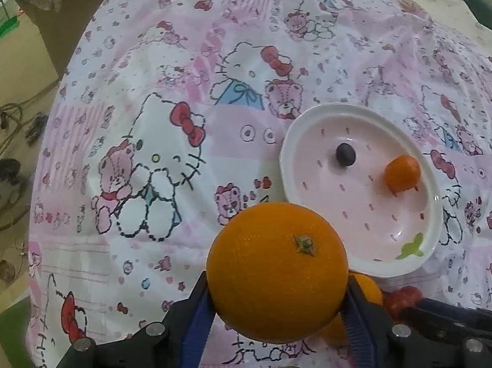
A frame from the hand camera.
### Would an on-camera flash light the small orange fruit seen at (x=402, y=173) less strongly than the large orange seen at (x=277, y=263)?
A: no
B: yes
B

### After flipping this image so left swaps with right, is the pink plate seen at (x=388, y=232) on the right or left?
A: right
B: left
B

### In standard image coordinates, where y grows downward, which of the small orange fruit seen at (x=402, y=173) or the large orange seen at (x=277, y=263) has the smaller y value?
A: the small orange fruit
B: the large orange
A

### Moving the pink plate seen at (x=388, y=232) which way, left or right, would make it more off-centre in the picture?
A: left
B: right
B

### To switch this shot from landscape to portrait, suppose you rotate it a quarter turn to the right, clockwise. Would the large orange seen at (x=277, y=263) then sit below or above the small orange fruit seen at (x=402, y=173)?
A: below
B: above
B

